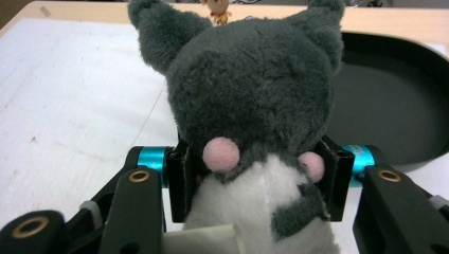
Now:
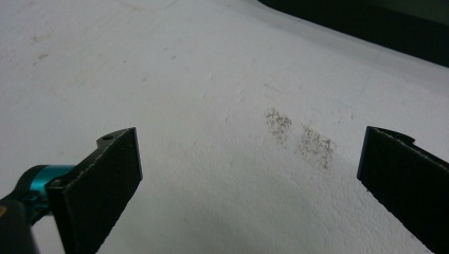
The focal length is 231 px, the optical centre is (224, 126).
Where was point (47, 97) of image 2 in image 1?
out of view
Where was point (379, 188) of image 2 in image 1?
on the gripper
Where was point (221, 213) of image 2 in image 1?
out of view
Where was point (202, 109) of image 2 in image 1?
out of view
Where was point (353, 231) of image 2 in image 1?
out of view
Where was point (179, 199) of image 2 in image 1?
out of view
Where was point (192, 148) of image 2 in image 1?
out of view
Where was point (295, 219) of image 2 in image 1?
out of view
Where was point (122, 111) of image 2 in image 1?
out of view
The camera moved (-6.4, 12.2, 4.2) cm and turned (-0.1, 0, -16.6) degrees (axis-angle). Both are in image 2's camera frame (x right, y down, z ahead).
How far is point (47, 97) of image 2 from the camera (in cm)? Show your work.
Match in image 1: out of view, so can't triangulate
Depth: about 18.8 cm
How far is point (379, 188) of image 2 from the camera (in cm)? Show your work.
Match in image 1: it moves with the camera, so can't triangulate
Depth: about 8.4 cm
